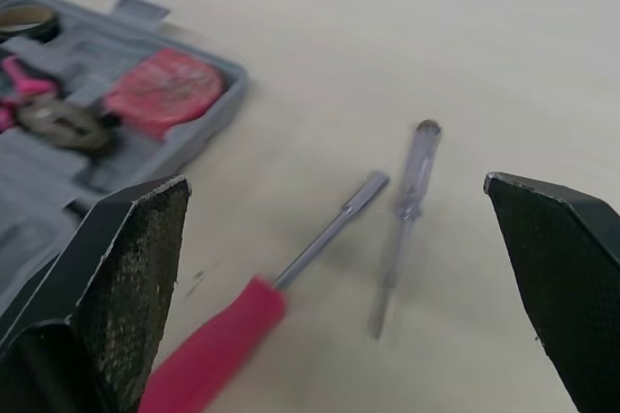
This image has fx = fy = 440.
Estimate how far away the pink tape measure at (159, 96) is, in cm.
25.2
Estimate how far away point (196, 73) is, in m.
0.251
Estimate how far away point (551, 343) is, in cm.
7.7
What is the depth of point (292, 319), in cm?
18.3
